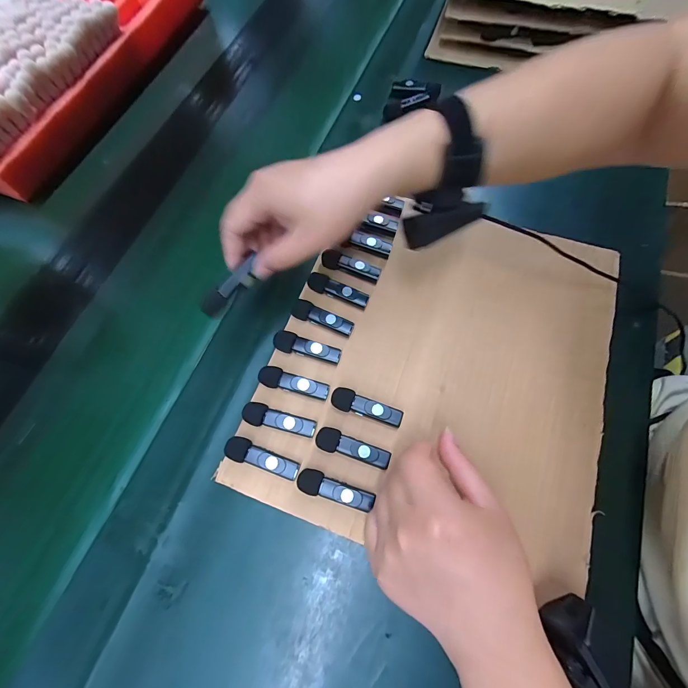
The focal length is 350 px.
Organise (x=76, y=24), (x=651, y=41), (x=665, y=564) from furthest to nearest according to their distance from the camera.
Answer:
1. (x=76, y=24)
2. (x=665, y=564)
3. (x=651, y=41)

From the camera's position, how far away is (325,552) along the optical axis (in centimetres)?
27.9

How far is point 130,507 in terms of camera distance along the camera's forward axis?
0.291 meters

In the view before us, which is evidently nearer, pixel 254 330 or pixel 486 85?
pixel 486 85

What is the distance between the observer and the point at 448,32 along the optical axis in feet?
1.572

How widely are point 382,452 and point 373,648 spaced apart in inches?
5.41

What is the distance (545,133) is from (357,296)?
193mm

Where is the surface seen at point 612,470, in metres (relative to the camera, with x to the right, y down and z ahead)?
(0.287, 0.136, 0.372)

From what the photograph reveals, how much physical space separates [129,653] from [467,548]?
0.264 meters

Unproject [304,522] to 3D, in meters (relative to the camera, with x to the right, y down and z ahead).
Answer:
(-0.032, 0.146, 0.285)

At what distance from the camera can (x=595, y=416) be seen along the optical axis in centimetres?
30.5

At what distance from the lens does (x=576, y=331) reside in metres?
0.341

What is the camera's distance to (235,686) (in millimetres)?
253

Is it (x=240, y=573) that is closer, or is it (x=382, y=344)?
(x=240, y=573)

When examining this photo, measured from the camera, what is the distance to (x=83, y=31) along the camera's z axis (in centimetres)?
46.0

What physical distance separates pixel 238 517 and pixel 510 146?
361mm

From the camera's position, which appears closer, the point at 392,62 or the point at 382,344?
the point at 382,344

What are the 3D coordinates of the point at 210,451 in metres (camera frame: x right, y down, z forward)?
(-0.118, 0.095, 0.306)

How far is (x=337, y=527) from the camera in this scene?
282 mm

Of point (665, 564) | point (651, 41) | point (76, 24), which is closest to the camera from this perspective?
point (651, 41)

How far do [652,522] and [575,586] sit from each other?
99mm

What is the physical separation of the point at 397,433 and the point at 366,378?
0.058 meters

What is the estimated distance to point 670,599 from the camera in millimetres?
261
